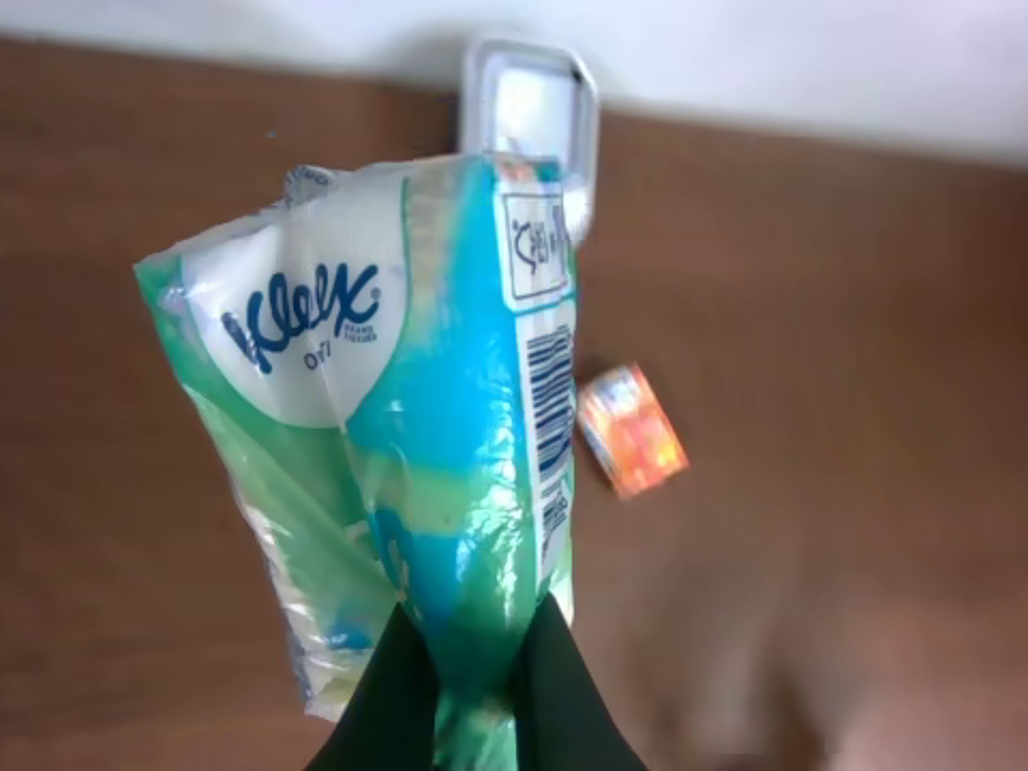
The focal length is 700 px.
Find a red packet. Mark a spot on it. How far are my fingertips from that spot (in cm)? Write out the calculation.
Where the fingertips would meet: at (476, 633), depth ≈ 9.5 cm
Red packet: at (622, 418), depth ≈ 48.6 cm
Ahead = object depth − fingertip depth = 48.6 − 9.5 = 39.1 cm
Right of the fingertips ≈ 9.8 cm
Down from the fingertips ≈ -1.2 cm
Total distance = √(ahead² + right² + down²) = √(39.1² + 9.8² + (-1.2)²) = 40.3 cm
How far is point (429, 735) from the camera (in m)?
0.07
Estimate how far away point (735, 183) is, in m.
0.61
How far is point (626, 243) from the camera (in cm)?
55.8
